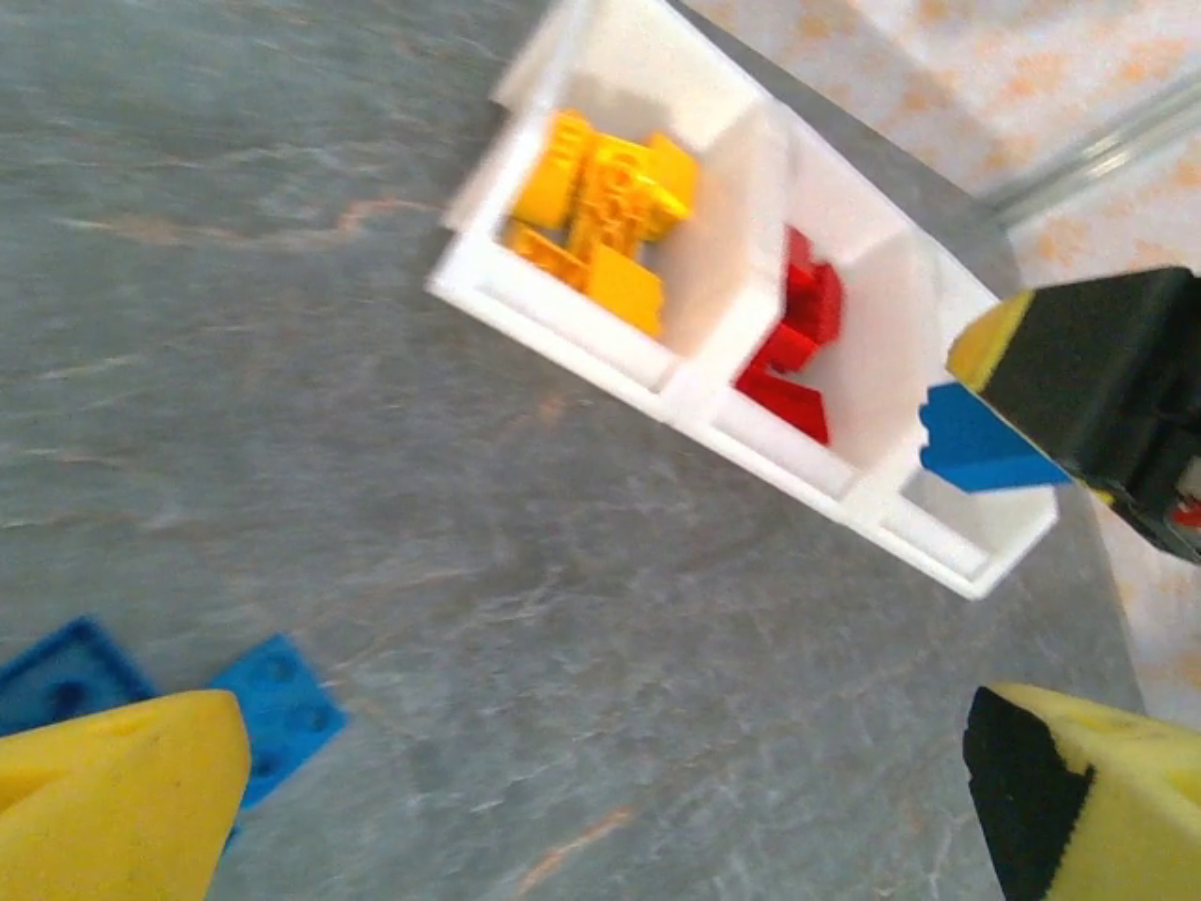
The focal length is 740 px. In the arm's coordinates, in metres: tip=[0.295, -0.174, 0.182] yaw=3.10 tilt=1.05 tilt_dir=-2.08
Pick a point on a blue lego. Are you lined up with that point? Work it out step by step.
Blue lego: at (289, 714)
Spot straight below the gripper: (294, 757)
Error right in the image: about -0.003 m
Error up in the image: about 0.011 m
Image right, in the arm's axes = (cos(yaw), sin(yaw)) = (cos(3.10), sin(3.10)) = (-0.999, 0.042)
Image up, in the arm's axes = (-sin(yaw), cos(yaw)) = (-0.042, -0.999)
Move = error right * image right + error up * image up = -0.003 * (-0.999, 0.042) + 0.011 * (-0.042, -0.999) = (0.003, -0.011) m
New position = tip + move = (0.295, -0.174) + (0.003, -0.011) = (0.298, -0.185) m
Distance to move = sqrt(0.003^2 + (-0.011)^2) = 0.011 m
Lined up (within 0.02 m)? 0.011 < 0.02, so yes
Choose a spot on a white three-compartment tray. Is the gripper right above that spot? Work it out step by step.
White three-compartment tray: at (627, 64)
Spot straight below the gripper: (294, 757)
Error right in the image: about 0.106 m
Error up in the image: about 0.323 m
Image right, in the arm's axes = (cos(yaw), sin(yaw)) = (cos(3.10), sin(3.10)) = (-0.999, 0.042)
Image up, in the arm's axes = (-sin(yaw), cos(yaw)) = (-0.042, -0.999)
Move = error right * image right + error up * image up = 0.106 * (-0.999, 0.042) + 0.323 * (-0.042, -0.999) = (-0.119, -0.318) m
New position = tip + move = (0.295, -0.174) + (-0.119, -0.318) = (0.176, -0.492) m
Distance to move = sqrt((-0.119)^2 + (-0.318)^2) = 0.340 m
Lined up (within 0.02 m)? 0.340 >= 0.02, so no
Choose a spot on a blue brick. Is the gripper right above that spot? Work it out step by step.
Blue brick: at (72, 674)
Spot straight below the gripper: (294, 757)
Error right in the image: about -0.052 m
Error up in the image: about 0.019 m
Image right, in the arm's axes = (cos(yaw), sin(yaw)) = (cos(3.10), sin(3.10)) = (-0.999, 0.042)
Image up, in the arm's axes = (-sin(yaw), cos(yaw)) = (-0.042, -0.999)
Move = error right * image right + error up * image up = -0.052 * (-0.999, 0.042) + 0.019 * (-0.042, -0.999) = (0.051, -0.021) m
New position = tip + move = (0.295, -0.174) + (0.051, -0.021) = (0.346, -0.195) m
Distance to move = sqrt(0.051^2 + (-0.021)^2) = 0.055 m
Lined up (within 0.02 m)? 0.055 >= 0.02, so no
